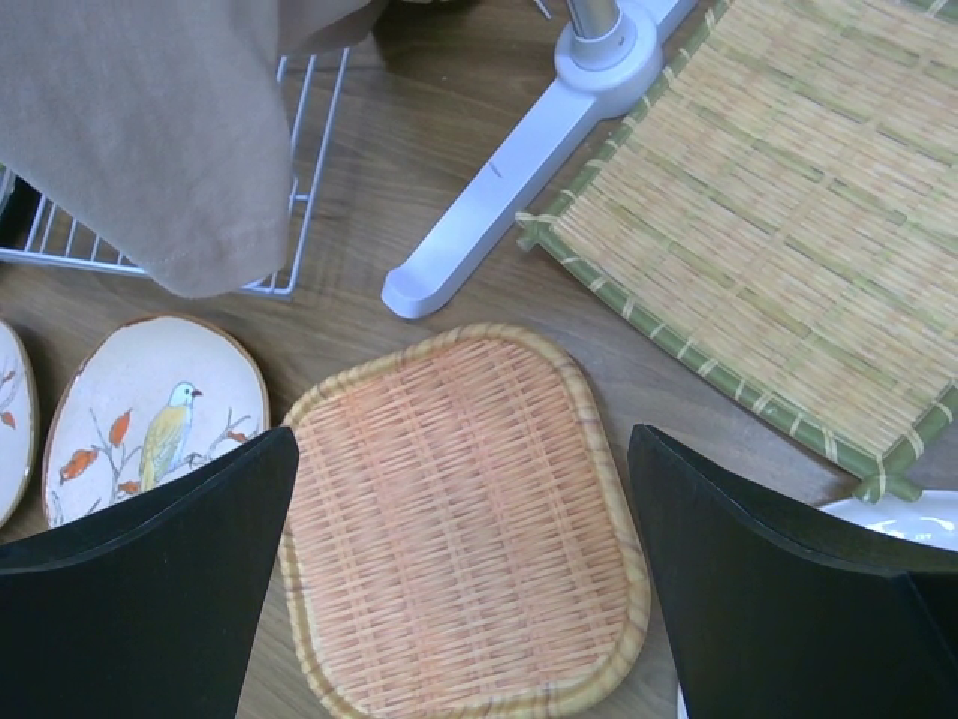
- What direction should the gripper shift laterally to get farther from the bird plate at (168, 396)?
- Right
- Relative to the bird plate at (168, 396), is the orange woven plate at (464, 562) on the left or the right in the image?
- Right
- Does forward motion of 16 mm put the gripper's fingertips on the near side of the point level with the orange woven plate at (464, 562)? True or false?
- True
